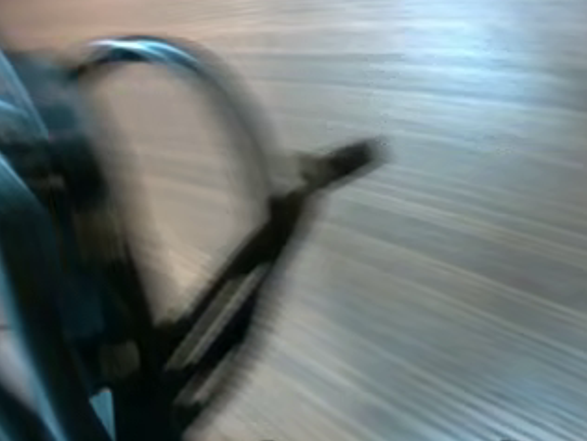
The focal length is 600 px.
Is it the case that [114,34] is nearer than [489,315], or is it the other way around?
[489,315]

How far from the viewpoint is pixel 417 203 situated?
247 millimetres

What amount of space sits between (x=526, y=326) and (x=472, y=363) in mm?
30

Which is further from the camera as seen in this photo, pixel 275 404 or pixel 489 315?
pixel 275 404

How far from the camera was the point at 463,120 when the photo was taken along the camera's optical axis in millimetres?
227

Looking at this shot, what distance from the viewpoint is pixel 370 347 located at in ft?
0.892

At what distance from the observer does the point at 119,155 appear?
49.0 cm

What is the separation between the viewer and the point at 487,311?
0.720ft

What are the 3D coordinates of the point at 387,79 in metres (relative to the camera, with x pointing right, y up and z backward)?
(0.041, 0.061, -0.259)

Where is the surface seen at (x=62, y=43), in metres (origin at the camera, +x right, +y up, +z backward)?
(-0.199, 0.154, -0.579)

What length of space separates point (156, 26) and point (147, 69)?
0.031 metres

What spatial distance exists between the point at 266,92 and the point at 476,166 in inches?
5.67

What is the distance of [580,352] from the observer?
18.9 centimetres

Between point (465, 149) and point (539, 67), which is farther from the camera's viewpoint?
point (465, 149)

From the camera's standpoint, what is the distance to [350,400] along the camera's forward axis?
284 mm

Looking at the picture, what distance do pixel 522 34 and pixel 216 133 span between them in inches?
8.24

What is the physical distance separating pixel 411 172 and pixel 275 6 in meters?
0.129

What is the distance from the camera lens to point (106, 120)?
0.507 m

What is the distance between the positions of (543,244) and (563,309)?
0.078ft

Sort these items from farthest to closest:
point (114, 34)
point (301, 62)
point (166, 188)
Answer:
point (114, 34) > point (166, 188) > point (301, 62)

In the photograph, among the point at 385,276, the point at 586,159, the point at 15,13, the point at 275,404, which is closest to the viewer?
the point at 586,159

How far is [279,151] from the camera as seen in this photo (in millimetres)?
323

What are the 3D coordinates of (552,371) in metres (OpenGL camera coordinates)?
(0.090, -0.053, -0.197)
